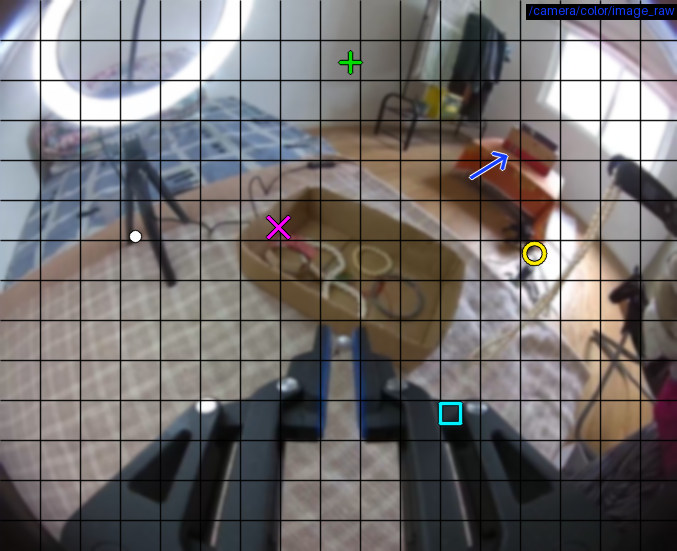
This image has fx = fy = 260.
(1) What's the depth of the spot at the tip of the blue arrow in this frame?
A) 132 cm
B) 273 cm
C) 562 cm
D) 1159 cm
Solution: A)
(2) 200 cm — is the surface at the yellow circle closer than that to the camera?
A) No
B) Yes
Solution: B)
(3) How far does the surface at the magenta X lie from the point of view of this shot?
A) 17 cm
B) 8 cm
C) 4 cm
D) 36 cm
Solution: D)
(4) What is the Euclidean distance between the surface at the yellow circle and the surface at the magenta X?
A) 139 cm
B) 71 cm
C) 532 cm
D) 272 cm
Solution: A)
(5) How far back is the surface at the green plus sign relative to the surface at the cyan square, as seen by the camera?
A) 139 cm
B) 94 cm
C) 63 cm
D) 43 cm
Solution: A)
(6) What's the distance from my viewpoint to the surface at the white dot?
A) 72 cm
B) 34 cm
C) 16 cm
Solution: B)
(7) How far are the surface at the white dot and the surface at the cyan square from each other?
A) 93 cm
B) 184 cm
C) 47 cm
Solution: C)
